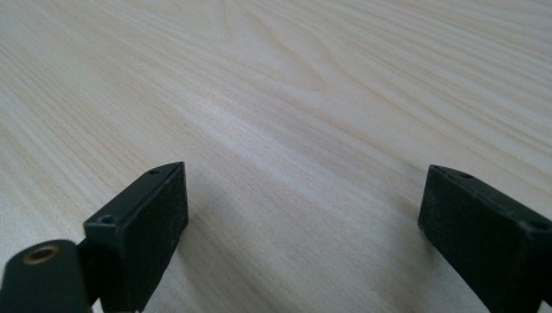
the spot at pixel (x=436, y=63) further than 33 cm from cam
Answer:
No.
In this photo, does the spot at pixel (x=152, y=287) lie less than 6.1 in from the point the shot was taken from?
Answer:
Yes.
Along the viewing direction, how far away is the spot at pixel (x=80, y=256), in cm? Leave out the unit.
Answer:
5.6
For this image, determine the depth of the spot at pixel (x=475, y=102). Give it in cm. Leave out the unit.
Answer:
12.9
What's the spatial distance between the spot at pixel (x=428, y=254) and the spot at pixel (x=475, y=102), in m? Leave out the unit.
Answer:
0.077
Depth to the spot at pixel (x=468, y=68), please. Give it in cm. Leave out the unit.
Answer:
13.8
